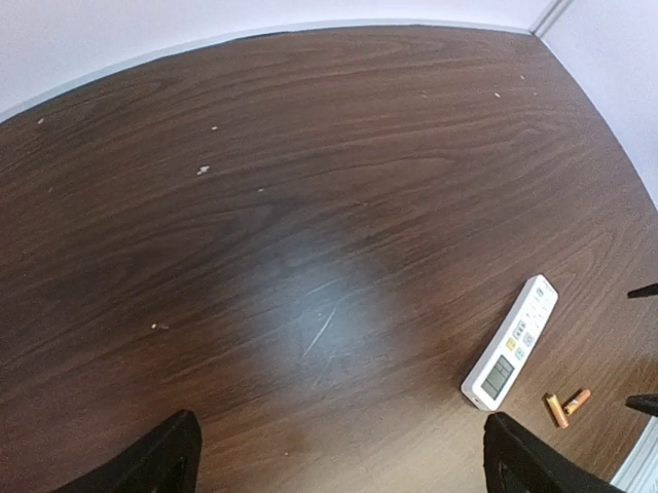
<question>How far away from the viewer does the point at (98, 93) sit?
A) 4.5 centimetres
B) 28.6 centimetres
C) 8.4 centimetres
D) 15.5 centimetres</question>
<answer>B</answer>
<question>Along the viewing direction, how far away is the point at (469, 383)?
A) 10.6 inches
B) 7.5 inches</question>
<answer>A</answer>
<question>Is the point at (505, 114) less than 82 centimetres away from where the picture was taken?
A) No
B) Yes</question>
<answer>B</answer>
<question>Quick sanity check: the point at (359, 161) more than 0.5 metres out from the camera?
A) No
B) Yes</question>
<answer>A</answer>
